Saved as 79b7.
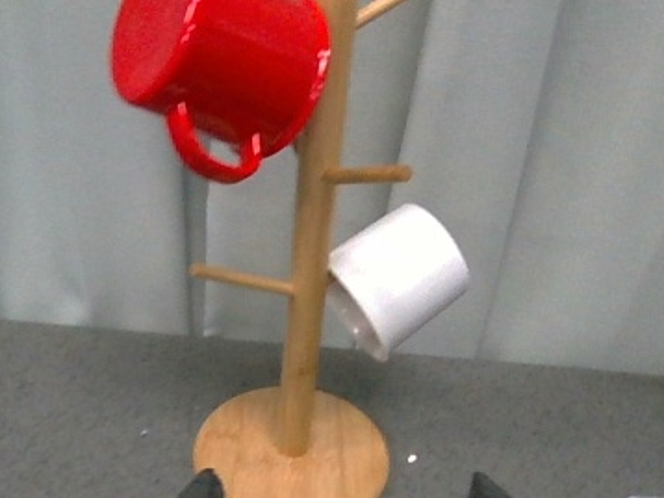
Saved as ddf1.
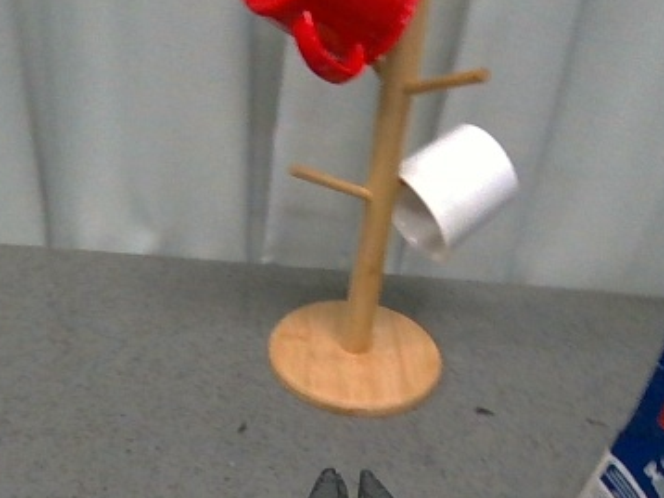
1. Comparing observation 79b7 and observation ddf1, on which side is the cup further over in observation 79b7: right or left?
Left
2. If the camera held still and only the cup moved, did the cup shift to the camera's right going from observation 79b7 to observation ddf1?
Yes
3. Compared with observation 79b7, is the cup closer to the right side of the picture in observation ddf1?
Yes
